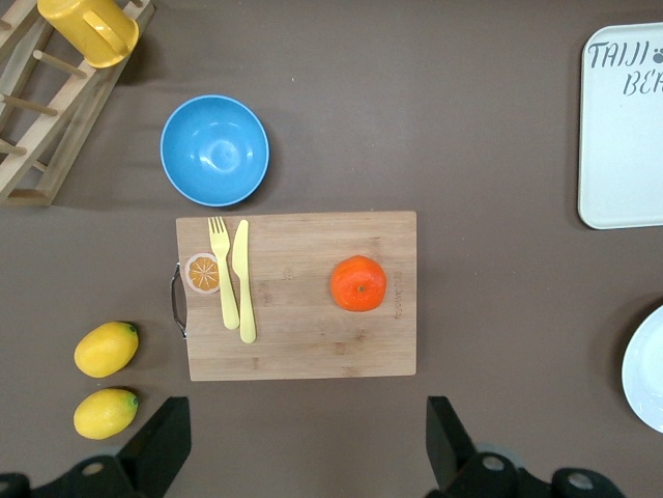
Would a positive result for the width of the blue bowl at (214, 145) minus the width of the orange at (357, 284) indicate a calculation mistake?
no
Does moving the plate at (620, 182) to the image centre require decreasing its x-coordinate?
yes
